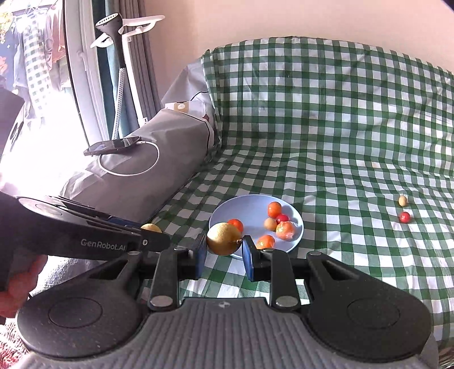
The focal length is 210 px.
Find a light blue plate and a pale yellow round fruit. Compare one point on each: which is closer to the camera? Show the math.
Light blue plate: pixel (247, 207), depth ≈ 48.4 cm
Pale yellow round fruit: pixel (224, 239), depth ≈ 13.2 cm
Comparison: 13.2 < 48.4
Answer: pale yellow round fruit
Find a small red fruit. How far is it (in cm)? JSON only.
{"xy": [404, 217], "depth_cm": 37.7}
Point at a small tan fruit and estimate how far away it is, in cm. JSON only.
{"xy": [402, 201], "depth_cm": 41.7}
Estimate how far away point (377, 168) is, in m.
0.56
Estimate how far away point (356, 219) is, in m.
0.42
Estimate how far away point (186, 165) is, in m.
0.58
